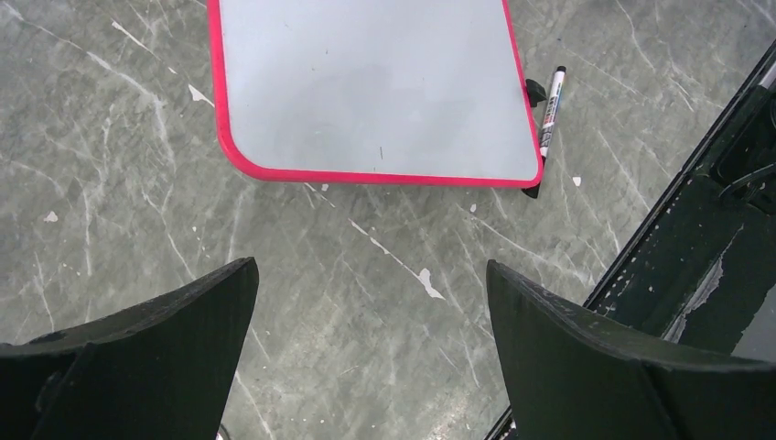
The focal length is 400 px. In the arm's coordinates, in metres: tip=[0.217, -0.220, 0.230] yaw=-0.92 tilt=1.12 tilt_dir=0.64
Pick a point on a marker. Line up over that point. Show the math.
Marker: at (554, 103)
Going straight down, the gripper lands at: (376, 297)
Gap right in the image ≈ 0.175 m
Gap up in the image ≈ 0.194 m
Image right, in the arm's axes = (cos(yaw), sin(yaw)) = (cos(-0.92), sin(-0.92)) = (0.606, -0.796)
Image up, in the arm's axes = (-sin(yaw), cos(yaw)) = (0.796, 0.606)
Move = gap right * image right + gap up * image up = 0.175 * (0.606, -0.796) + 0.194 * (0.796, 0.606) = (0.260, -0.022) m
New position = tip + move = (0.217, -0.220) + (0.260, -0.022) = (0.477, -0.242) m
Length of the move = sqrt(0.260^2 + (-0.022)^2) = 0.261 m
Lined up before the move (within 0.02 m)? 0.261 >= 0.02, so no
